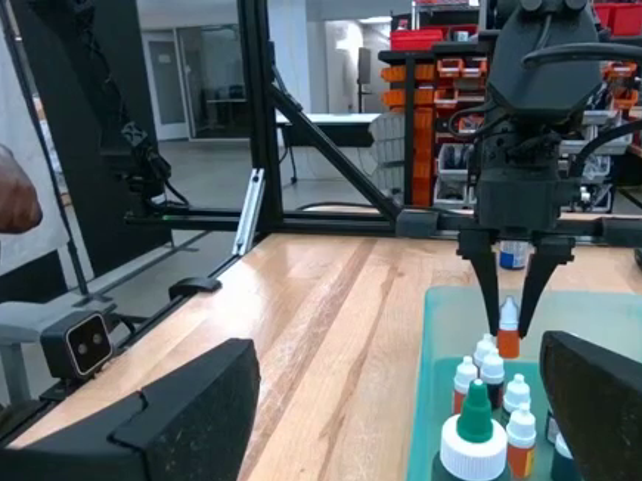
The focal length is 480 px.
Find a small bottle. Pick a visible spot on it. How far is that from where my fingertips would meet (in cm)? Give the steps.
Where the fingertips would meet: pixel (400, 349), depth ≈ 10.9 cm
Small bottle: pixel (520, 430), depth ≈ 29.0 cm
Ahead = object depth - fingertip depth = 29.0 - 10.9 = 18.1 cm
Right of the fingertips ≈ 9.0 cm
Down from the fingertips ≈ 8.0 cm
Total distance = √(ahead² + right² + down²) = √(18.1² + 9.0² + 8.0²) = 21.7 cm
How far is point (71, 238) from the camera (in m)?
2.409
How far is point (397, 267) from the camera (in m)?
0.642
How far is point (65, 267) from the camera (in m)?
2.459
